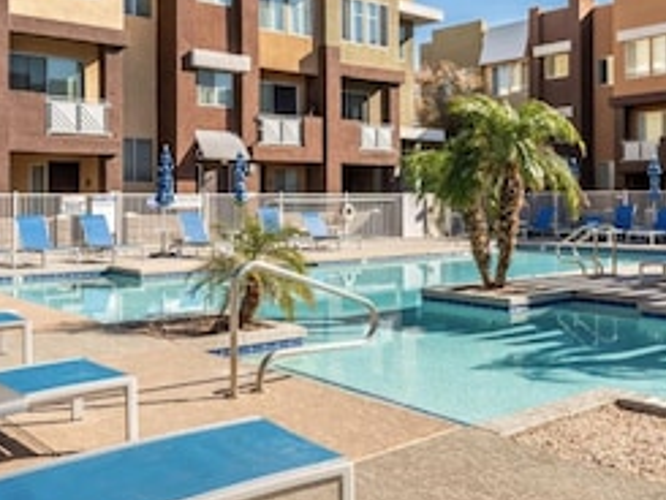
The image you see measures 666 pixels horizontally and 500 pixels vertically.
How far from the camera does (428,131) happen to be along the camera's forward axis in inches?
1329

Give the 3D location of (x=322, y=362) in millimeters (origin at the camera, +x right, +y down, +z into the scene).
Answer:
(-120, 1205, 9210)

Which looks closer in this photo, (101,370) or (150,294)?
(101,370)

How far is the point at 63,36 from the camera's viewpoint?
2346cm

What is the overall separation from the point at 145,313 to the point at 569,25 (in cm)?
3275

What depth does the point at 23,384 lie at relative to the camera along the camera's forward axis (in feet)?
15.4

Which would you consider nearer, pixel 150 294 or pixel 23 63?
pixel 150 294

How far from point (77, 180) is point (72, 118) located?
287cm

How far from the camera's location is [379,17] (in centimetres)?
3167

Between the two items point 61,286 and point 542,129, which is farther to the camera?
point 61,286

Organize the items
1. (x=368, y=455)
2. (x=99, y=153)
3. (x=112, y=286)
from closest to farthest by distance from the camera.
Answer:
(x=368, y=455) < (x=112, y=286) < (x=99, y=153)

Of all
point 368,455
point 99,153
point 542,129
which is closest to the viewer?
point 368,455

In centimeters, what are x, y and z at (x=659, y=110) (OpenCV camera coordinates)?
(1514, -658, 3737)

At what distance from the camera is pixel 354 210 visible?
27011 millimetres

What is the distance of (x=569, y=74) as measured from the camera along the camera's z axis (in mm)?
39490

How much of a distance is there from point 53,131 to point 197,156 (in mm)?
4754

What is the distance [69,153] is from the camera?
920 inches

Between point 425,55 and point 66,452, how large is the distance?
4559cm

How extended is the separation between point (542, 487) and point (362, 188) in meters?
29.1

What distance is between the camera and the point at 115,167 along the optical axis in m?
24.7

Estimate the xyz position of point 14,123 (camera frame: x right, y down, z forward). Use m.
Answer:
(-8.72, -3.52, 22.25)

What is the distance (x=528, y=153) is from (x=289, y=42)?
17753 millimetres

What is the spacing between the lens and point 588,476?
4450mm
